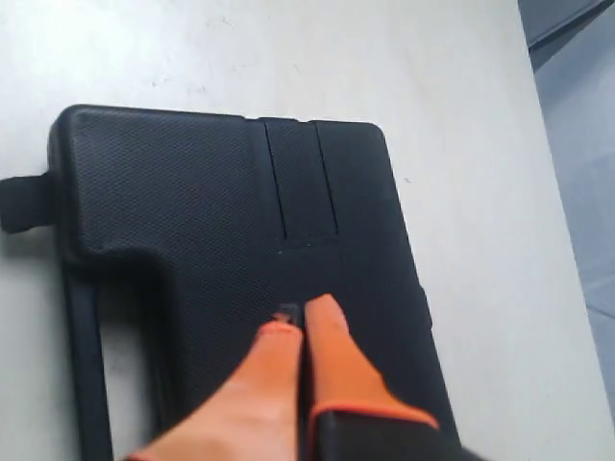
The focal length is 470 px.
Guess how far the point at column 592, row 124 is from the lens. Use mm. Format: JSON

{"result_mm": 624}

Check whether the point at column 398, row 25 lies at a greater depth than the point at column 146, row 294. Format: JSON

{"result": true}

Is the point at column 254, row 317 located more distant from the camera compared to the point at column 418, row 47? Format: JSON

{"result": false}

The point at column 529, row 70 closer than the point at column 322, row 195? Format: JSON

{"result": false}

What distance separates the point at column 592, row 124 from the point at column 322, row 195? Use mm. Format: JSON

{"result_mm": 499}

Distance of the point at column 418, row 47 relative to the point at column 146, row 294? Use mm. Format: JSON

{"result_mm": 382}

